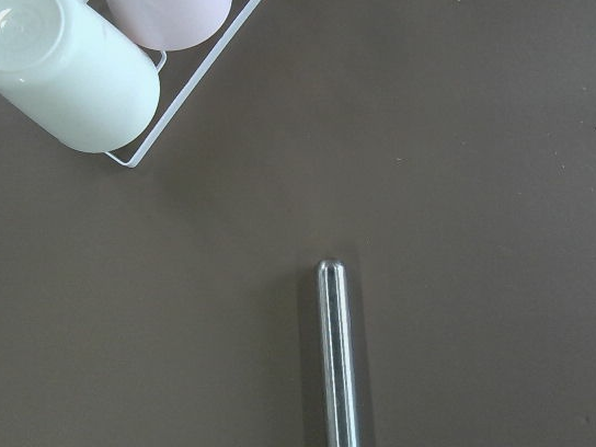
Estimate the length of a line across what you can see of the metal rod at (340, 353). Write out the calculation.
Physical size: about 2.1 cm
Edges: (322, 355), (352, 353)
Apparent size = sqrt((352 - 322)^2 + (355 - 353)^2) = 30 px
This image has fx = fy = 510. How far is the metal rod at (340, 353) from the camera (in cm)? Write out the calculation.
Distance from the camera = focal length * physical size / apparent size = 510 * 2.1 / 30 = 35.7 cm
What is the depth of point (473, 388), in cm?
37.4
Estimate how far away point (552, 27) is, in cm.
40.1
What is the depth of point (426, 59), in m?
0.398
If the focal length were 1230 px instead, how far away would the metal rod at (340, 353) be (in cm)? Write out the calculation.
Distance from the camera = focal length * physical size / apparent size = 1230 * 2.1 / 30 = 86.1 cm
